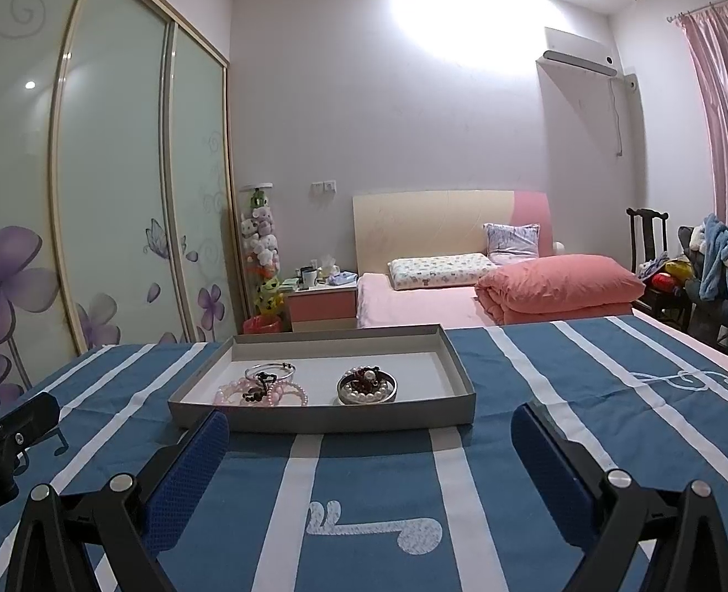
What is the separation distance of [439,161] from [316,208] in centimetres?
93.3

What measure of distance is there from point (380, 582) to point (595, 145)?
10.271 ft

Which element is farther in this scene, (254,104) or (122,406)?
(254,104)

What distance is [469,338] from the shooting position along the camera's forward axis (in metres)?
0.515

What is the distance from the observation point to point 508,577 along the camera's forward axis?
0.460ft

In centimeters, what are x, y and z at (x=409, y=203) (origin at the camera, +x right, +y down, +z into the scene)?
(30.6, -63.8, 227.1)

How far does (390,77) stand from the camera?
210.4 cm

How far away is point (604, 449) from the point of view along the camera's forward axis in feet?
0.745

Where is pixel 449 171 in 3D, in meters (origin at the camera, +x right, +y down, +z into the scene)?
(0.602, -0.889, 2.268)

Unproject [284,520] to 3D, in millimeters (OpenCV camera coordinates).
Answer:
(-60, 165, 207)

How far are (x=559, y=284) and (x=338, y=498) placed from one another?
1255 mm

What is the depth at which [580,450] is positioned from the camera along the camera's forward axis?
6.9cm

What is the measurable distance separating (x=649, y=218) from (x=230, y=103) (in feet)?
10.718

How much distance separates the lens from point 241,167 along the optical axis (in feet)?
7.434

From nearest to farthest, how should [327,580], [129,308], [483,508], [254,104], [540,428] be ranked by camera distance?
[540,428] < [327,580] < [483,508] < [129,308] < [254,104]

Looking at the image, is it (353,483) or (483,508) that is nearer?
(483,508)

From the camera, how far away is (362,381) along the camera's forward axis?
15.13 inches

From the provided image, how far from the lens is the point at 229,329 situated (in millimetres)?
2166

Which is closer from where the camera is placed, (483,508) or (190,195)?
(483,508)

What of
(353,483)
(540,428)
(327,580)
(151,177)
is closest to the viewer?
(540,428)

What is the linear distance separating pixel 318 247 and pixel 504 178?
1.456 m

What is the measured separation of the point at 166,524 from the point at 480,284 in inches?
67.13

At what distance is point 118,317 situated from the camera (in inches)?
43.07
